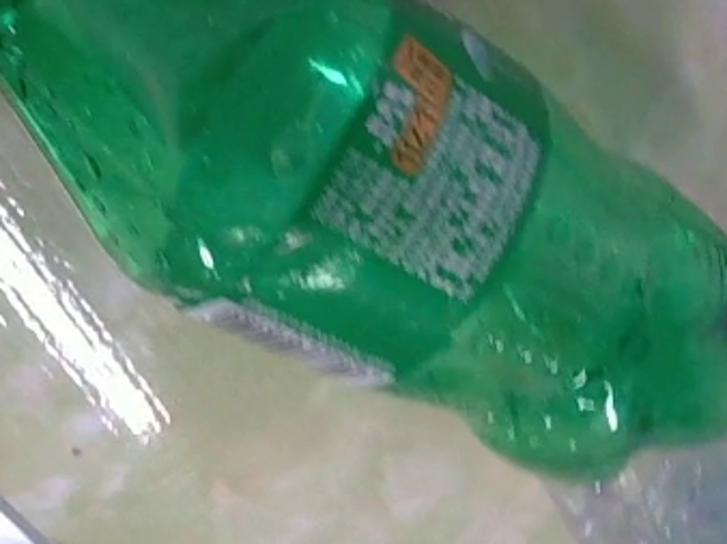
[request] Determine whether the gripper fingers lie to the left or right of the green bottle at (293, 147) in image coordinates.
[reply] right
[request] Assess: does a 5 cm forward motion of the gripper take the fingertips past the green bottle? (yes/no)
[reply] yes
